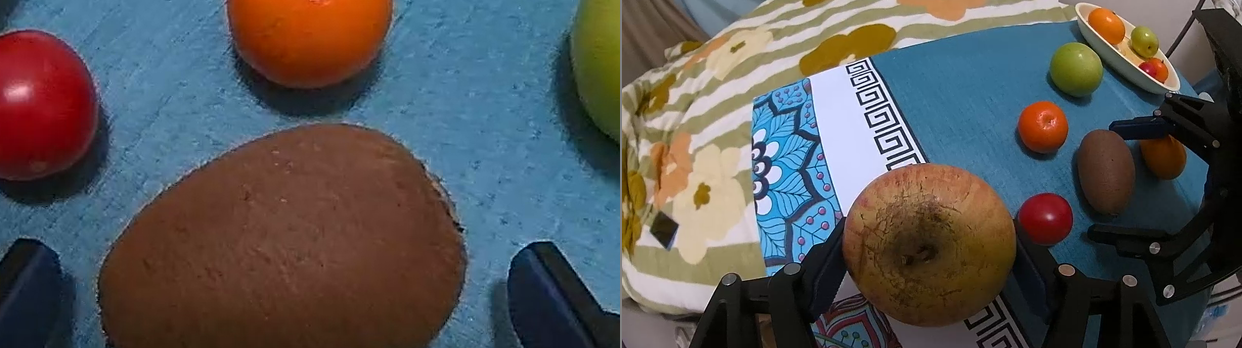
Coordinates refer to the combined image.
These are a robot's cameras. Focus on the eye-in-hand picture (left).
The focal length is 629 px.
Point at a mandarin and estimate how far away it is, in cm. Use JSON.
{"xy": [309, 6], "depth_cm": 12.6}
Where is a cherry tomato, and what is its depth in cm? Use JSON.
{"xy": [27, 102], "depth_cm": 11.7}
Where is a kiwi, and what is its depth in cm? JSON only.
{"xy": [285, 268], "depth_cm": 9.4}
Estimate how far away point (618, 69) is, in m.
0.120
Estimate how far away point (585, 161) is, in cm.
14.0
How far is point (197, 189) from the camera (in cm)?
10.5
